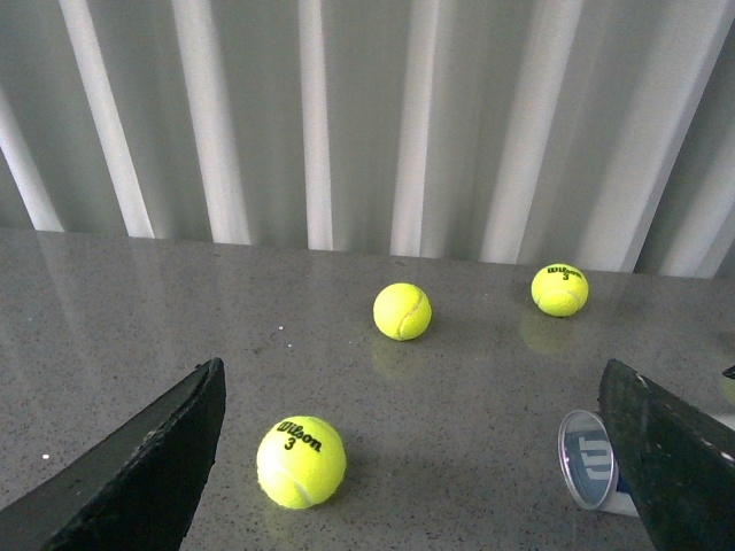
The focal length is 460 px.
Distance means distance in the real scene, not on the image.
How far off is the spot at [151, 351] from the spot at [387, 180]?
38.7 centimeters.

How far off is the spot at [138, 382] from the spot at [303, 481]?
23.3 centimeters.

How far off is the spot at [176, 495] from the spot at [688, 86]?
69.8 centimeters.

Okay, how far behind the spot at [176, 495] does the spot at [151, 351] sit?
42.3 centimeters.

